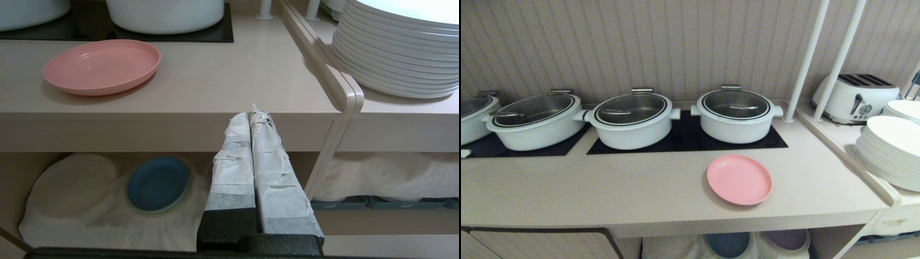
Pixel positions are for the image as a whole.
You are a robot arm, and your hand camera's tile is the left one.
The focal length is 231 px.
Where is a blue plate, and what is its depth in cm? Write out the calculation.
Position in the image: (157, 183)
Endpoints: (140, 210), (175, 157)
Span in the image = √((175 - 140)² + (210 - 157)²) = 64 px
True span ≈ 19.0 cm
Distance from the camera = focal length · true span / span in the image = 231 · 19.0 / 64 = 68.6 cm
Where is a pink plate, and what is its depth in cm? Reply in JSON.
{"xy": [101, 66], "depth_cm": 43.7}
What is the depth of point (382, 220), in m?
0.76
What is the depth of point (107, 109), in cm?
34.6
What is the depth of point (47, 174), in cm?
74.0
